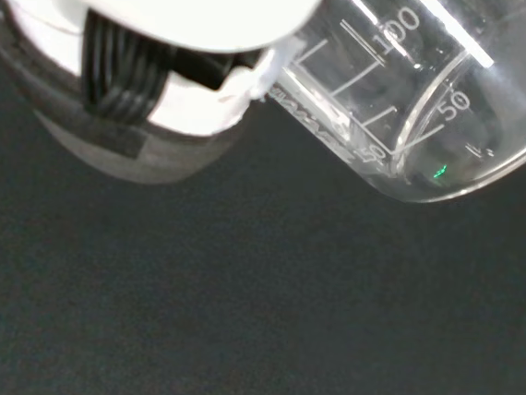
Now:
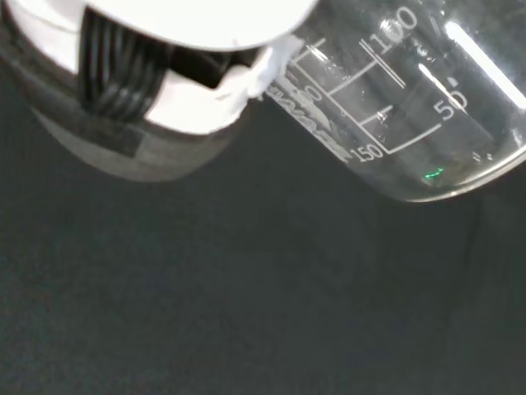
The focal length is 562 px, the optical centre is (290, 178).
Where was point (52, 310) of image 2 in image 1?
[89, 313]
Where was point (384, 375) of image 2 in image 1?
out of view
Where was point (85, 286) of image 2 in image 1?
[122, 289]
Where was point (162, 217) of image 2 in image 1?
[202, 220]
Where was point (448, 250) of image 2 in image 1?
[513, 260]
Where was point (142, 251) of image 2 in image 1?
[181, 255]
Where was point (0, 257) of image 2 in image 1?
[38, 259]
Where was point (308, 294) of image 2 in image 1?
[356, 304]
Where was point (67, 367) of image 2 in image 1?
[104, 372]
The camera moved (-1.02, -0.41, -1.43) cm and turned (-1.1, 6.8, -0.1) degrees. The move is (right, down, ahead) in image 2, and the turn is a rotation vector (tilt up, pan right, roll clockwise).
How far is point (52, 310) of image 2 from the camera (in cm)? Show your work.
Same point in image 1: (89, 313)
Lens distortion: small
Without the rotation = (89, 313) rotated by (1.1, -6.8, 0.1) degrees = (11, 308)
Parallax in x = 11 − 52 = -41 px
Pixels from centre = 11 − 290 = -279 px
Depth = (focal length × move right − pixels from centre × move ahead) / parallax = (562 × (-1.02) − (-279) × (-1.43)) / (-41) = (-573.24 − 398.97) / (-41) = -972.21 / (-41) = 23.7 cm
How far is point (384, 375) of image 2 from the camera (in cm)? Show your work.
Same point in image 1: out of view, so can't triangulate
Depth by eye ≈ 30.9 cm
